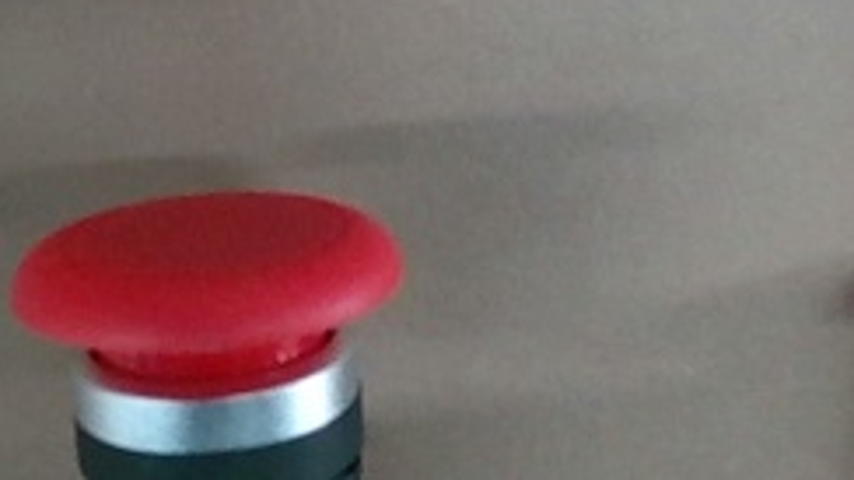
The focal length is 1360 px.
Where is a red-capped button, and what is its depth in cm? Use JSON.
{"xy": [211, 292], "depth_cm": 12.6}
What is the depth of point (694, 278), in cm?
18.0
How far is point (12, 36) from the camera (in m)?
0.166
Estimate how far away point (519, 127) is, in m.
0.173
